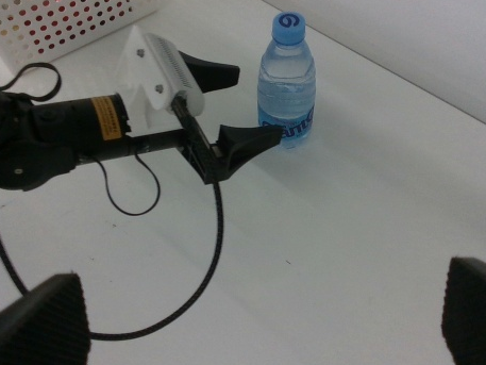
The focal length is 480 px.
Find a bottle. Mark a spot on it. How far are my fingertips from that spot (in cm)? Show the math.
Where the fingertips would meet: at (269, 316), depth ≈ 11.9 cm
Bottle: at (286, 83), depth ≈ 50.0 cm
Forward = object depth - fingertip depth = 50.0 - 11.9 = 38.1 cm
Right of the fingertips ≈ 4.1 cm
Down from the fingertips ≈ -13.9 cm
Total distance = √(forward² + right² + down²) = √(38.1² + 4.1² + (-13.9)²) = 40.8 cm
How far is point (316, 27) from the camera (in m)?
0.749
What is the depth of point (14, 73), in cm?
64.7
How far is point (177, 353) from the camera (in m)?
0.451
